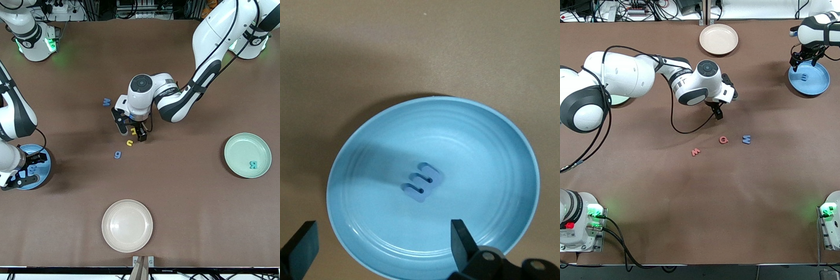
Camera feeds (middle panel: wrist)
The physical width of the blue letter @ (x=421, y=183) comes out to 2.6 cm.
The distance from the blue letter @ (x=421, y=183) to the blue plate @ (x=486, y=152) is 6.9 cm.
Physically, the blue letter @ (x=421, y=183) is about 3.7 cm in length.
